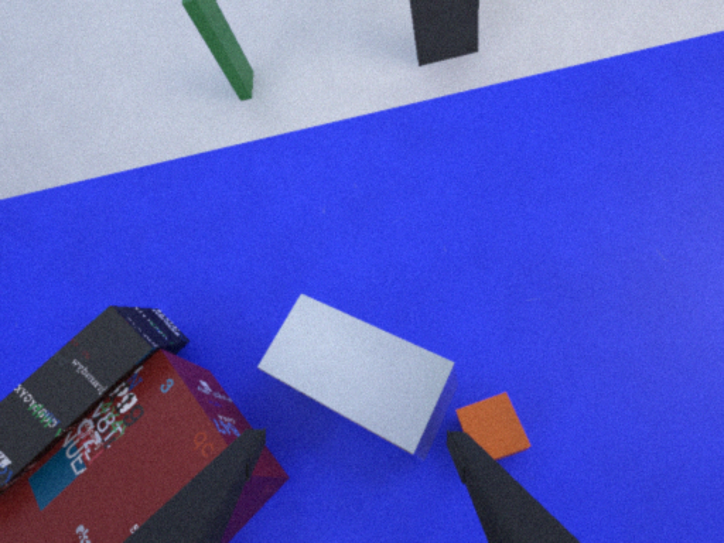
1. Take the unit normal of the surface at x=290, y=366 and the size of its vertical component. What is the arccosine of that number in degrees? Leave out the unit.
0
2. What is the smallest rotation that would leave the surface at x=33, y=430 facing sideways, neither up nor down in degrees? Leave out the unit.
62
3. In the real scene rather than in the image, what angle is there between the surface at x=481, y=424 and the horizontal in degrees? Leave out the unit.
0
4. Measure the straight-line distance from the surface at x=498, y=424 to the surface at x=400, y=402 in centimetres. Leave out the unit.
5.0
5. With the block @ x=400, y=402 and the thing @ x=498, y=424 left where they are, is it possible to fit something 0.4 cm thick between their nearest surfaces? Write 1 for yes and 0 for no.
1
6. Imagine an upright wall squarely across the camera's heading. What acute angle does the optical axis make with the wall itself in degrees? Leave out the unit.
29
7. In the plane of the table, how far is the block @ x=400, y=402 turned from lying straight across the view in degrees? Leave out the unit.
29
